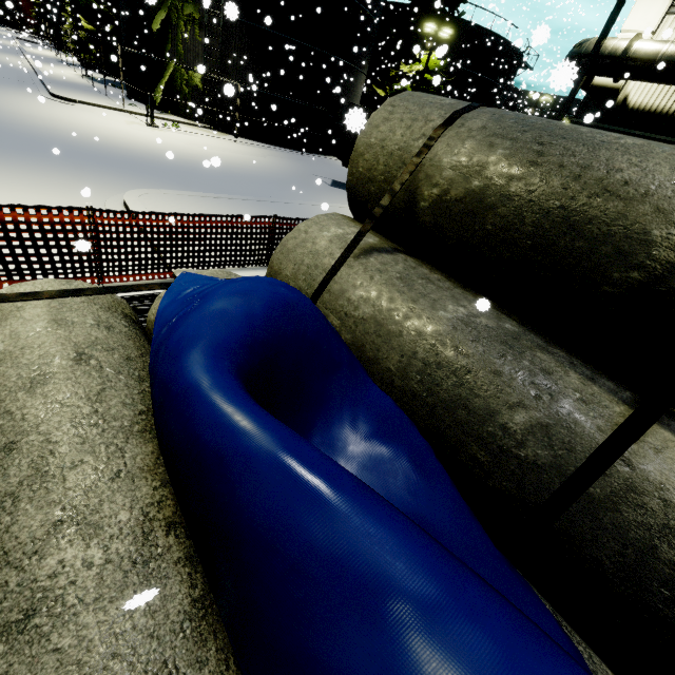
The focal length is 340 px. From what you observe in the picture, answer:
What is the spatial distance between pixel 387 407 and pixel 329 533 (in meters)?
0.98

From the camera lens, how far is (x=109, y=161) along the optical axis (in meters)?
11.5

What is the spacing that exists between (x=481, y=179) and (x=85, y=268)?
5643 mm

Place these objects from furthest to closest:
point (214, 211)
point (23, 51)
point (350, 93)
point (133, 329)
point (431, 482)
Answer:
point (23, 51), point (350, 93), point (214, 211), point (133, 329), point (431, 482)

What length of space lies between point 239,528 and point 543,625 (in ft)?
3.50

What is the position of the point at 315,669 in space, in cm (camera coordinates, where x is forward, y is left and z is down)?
(79, 5, 78)

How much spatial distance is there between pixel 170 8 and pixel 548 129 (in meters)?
26.8

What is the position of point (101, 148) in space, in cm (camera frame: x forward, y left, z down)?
(1263, 882, -709)

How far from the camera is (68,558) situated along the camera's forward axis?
1095 millimetres

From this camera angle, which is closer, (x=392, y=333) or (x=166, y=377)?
(x=166, y=377)

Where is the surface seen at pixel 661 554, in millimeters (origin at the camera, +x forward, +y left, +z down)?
(2125, -2042, 1365)

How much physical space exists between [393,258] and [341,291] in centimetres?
78

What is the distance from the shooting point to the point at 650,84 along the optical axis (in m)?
10.9

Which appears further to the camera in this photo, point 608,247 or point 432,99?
point 432,99

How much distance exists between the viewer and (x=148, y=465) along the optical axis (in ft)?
4.71

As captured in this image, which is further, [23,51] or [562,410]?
[23,51]

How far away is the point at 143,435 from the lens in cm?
156

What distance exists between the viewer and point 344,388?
1769 millimetres

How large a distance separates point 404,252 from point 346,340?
4.84ft

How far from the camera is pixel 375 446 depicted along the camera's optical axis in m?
1.62

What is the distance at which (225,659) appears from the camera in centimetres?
103

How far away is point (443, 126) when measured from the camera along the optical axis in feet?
12.8

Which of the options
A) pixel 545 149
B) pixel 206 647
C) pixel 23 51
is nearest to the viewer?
pixel 206 647
